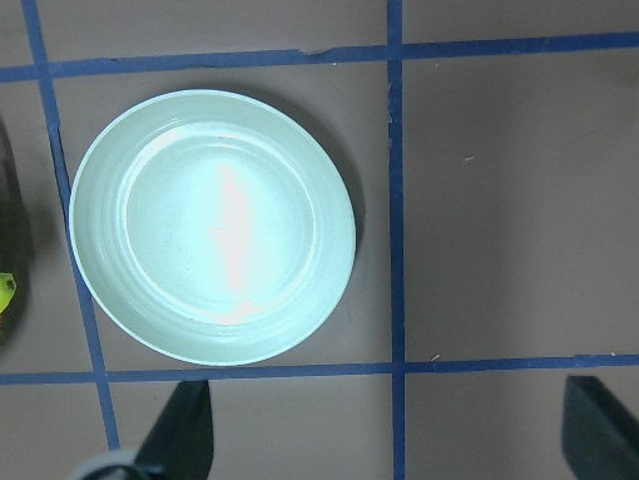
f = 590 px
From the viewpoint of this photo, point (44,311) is 46 centimeters away.
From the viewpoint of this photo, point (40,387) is 49 centimeters away.
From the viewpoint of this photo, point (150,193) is 42 centimeters away.
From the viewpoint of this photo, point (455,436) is 48 centimeters away.
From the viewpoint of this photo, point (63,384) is 48 centimeters away.
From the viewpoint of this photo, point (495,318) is 44 centimeters away.
